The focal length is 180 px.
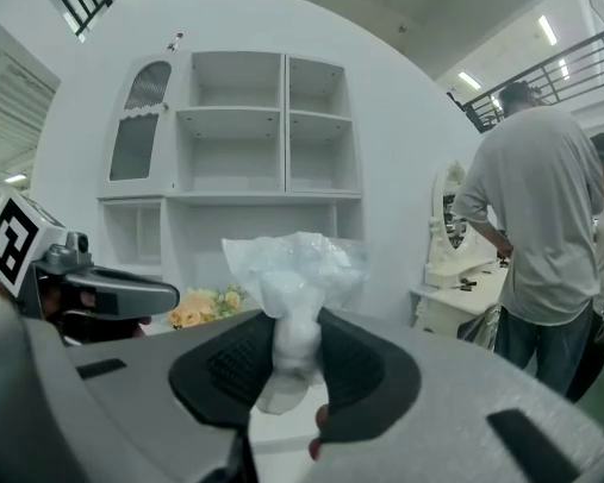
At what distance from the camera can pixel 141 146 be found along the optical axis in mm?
440

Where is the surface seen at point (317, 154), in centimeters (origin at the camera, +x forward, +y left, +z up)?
(84.2, -8.1, 44.4)

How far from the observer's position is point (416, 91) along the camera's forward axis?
990 mm

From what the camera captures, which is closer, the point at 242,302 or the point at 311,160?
the point at 242,302

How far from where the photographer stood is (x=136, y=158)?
441mm

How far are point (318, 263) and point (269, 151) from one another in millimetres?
814

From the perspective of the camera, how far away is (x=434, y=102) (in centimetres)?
105.0

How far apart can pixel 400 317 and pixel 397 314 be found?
0.145ft

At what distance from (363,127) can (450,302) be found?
1.085 m

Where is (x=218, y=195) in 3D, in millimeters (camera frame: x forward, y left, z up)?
(536, 272, 146)

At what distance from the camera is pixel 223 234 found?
78.7cm

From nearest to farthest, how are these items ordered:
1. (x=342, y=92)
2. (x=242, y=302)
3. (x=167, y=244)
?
(x=242, y=302) → (x=167, y=244) → (x=342, y=92)

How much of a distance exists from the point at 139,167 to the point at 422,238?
1.491 metres

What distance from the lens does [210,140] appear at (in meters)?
0.710

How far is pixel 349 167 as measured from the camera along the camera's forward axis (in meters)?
0.685

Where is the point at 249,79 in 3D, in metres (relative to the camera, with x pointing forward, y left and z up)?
(0.653, 0.258, 0.795)

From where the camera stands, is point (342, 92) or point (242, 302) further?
point (342, 92)

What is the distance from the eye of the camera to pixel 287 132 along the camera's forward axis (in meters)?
0.567

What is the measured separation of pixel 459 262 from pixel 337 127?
1.249 m

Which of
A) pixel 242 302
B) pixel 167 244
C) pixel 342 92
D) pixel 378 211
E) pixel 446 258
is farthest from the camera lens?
pixel 446 258

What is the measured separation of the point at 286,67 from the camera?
21.17 inches

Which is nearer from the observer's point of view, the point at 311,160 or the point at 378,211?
the point at 311,160

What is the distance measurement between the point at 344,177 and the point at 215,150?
618 millimetres
